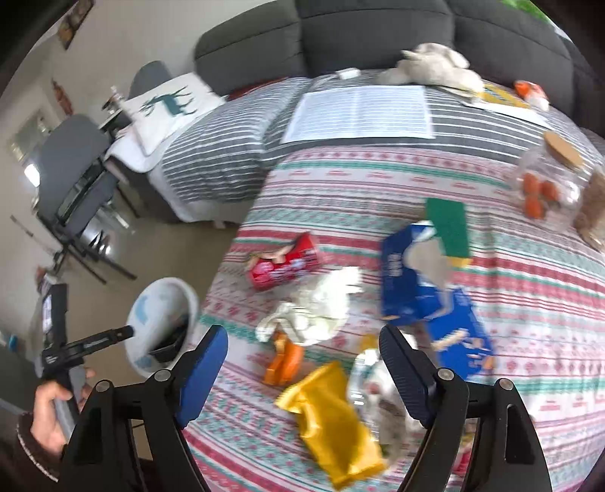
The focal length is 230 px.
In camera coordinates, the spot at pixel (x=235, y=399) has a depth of 0.225 metres.
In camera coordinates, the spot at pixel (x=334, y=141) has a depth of 0.387 metres.
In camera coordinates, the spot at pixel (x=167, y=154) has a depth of 0.605 metres.
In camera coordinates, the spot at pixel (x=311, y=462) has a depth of 0.170 metres.
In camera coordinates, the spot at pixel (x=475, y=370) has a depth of 0.156 metres.
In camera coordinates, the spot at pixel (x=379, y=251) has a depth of 0.276 metres.
